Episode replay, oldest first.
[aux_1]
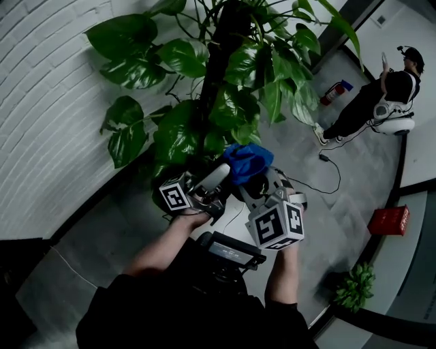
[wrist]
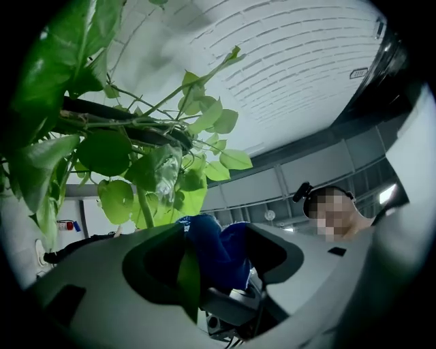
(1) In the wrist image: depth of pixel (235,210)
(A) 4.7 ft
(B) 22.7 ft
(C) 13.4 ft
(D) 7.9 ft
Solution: D
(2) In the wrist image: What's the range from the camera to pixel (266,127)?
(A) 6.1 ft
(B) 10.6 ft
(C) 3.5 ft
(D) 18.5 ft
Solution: C
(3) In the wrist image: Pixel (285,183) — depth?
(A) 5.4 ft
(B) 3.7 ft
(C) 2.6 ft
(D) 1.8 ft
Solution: A
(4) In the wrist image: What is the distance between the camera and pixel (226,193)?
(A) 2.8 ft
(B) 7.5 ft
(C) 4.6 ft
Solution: B
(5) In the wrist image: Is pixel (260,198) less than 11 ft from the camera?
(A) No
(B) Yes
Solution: B
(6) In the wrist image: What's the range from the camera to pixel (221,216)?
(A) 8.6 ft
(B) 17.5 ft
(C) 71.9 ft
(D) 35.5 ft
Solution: A
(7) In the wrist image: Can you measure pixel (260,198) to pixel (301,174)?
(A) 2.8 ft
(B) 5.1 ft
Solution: A
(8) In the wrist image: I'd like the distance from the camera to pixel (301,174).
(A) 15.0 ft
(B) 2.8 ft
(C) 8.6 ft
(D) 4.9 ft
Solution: D
